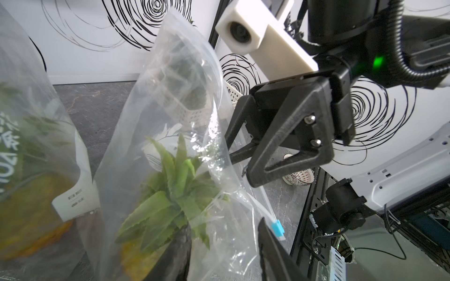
Q1. In the left-right direction, how far is the bag at x=47, y=191 from the fingers? Give it in centimeters.
A1. 19.9 centimeters left.

Q2. What is the depth gap between the gripper fingertips and the bag at x=47, y=191, along the approach direction only? Give it in centimeters.
A2. 7.2 centimeters.

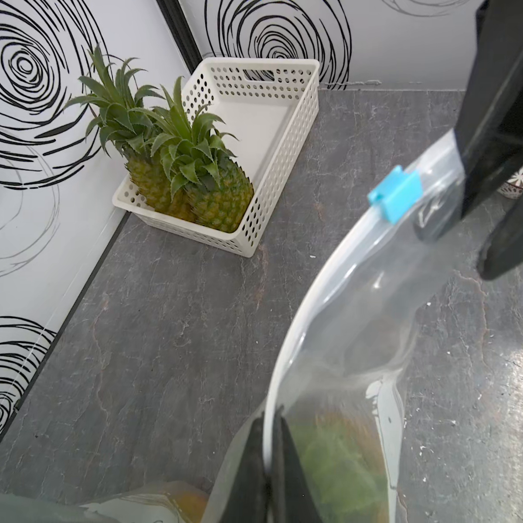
Q3. In the left-right direction, how far is the pineapple at x=127, y=127 from the fingers? Give it in centimeters.
A3. 17.8 centimeters left.

Q4. What is the depth gap between the gripper fingertips and the pineapple at x=127, y=127, along the approach direction only? Give it in centimeters.
A4. 34.0 centimeters.

